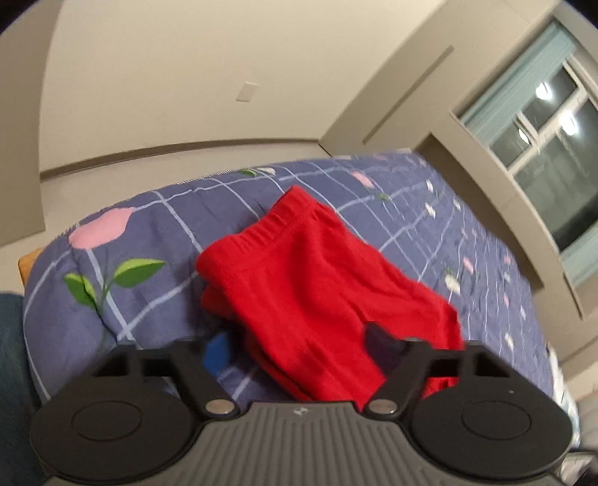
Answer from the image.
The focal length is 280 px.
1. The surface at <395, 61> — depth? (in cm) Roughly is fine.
139cm
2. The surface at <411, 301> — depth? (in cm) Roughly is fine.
26cm
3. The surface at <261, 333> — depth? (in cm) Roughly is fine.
13cm
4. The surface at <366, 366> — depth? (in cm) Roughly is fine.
18cm
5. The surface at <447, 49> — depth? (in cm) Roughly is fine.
118cm
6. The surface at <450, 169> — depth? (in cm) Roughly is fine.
164cm
